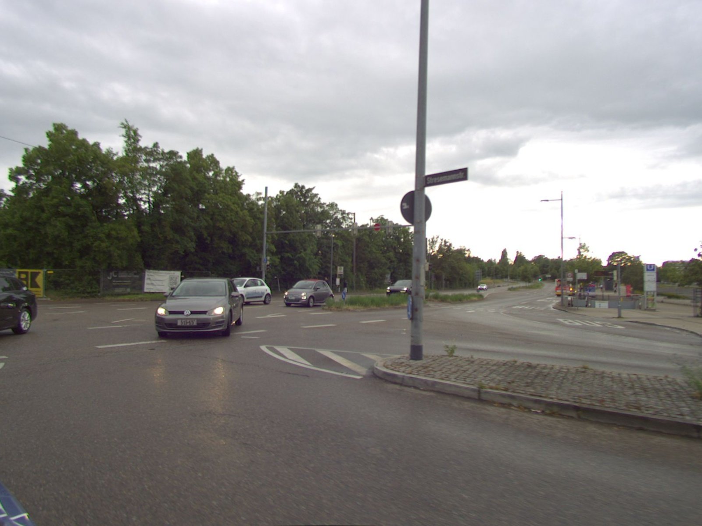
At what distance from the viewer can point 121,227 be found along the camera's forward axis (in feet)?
97.9

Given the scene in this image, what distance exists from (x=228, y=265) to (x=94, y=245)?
1354 cm

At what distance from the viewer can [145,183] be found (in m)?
30.4

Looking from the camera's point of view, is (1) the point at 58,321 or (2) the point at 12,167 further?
(2) the point at 12,167

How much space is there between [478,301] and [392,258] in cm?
3459

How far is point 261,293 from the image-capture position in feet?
82.5

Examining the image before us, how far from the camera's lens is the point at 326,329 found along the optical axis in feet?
39.9

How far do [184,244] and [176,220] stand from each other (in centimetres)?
205

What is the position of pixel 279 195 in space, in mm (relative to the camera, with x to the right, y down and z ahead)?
(-8471, -7717, 51142)

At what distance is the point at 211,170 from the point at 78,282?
50.5 feet

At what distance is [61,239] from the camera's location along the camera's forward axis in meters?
28.5

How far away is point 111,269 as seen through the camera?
31.0m

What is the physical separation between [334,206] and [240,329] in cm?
5342

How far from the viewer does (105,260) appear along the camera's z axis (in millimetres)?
29714

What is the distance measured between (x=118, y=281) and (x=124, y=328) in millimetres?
23046

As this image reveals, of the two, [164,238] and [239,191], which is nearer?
[164,238]

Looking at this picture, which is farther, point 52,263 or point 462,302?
point 462,302

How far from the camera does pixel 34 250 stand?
32.5 m

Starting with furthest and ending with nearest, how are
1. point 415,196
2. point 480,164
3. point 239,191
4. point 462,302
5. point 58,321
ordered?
point 239,191 > point 462,302 > point 58,321 > point 415,196 > point 480,164

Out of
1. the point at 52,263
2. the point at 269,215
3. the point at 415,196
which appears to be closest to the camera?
the point at 415,196

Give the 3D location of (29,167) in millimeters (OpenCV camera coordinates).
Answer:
(-23570, -6820, 30957)

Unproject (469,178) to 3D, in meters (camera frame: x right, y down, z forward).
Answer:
(1.87, -1.30, 7.02)

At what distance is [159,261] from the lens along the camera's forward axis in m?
34.1
